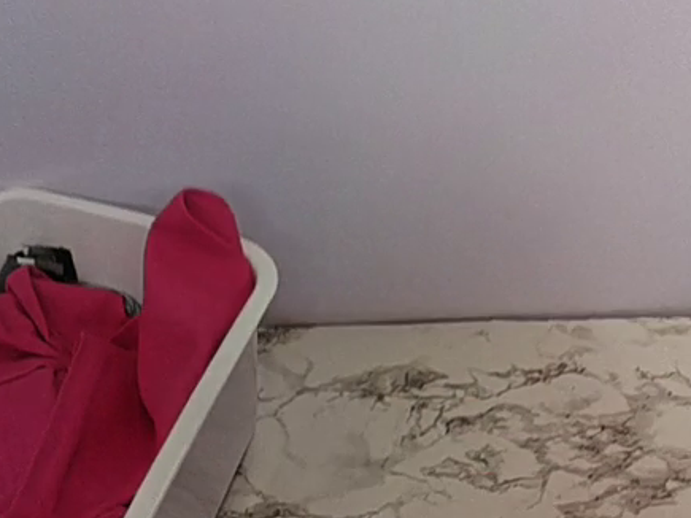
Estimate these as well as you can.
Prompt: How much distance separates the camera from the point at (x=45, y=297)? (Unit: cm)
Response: 37.2 cm

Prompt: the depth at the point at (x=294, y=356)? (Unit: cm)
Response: 48.6 cm

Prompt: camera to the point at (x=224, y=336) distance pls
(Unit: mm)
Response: 288 mm

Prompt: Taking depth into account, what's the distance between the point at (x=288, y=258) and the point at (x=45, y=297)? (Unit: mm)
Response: 206 mm

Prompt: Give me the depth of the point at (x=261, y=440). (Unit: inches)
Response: 16.4 in

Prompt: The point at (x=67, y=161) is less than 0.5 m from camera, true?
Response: Yes

